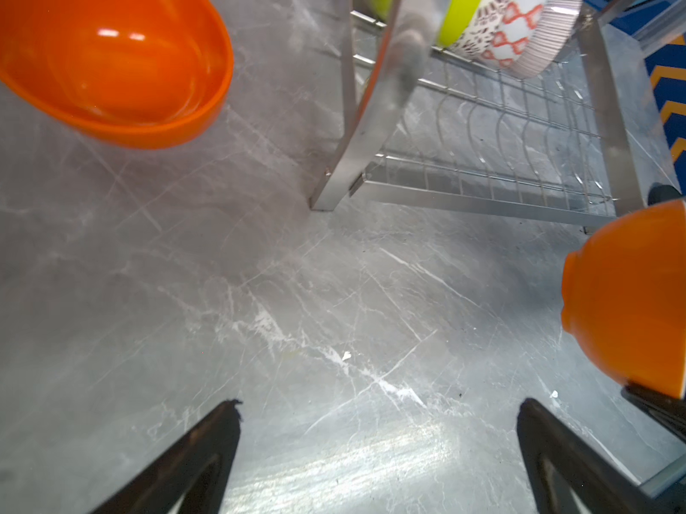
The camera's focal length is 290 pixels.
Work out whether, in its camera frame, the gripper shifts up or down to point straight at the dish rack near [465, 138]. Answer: up
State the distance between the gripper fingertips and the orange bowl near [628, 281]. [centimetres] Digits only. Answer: 14.9
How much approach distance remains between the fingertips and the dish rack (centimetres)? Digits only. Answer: 29.7
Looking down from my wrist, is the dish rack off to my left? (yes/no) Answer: no
